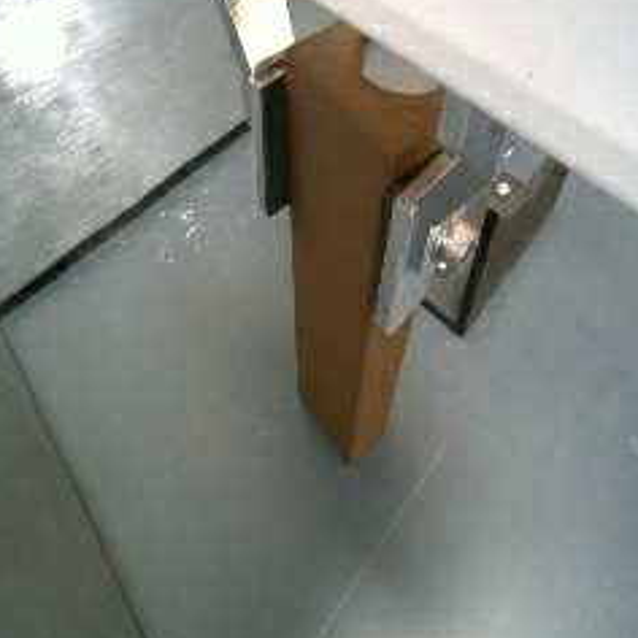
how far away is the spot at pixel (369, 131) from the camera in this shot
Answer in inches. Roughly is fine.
Roughly 5 in.
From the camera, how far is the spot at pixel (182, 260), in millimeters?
It's 298 mm away.
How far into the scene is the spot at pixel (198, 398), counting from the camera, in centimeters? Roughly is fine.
Roughly 25 cm.
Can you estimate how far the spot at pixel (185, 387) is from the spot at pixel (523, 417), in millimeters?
I'd say 194 mm.
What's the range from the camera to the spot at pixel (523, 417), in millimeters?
It's about 237 mm away.
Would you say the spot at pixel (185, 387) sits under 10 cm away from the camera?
no
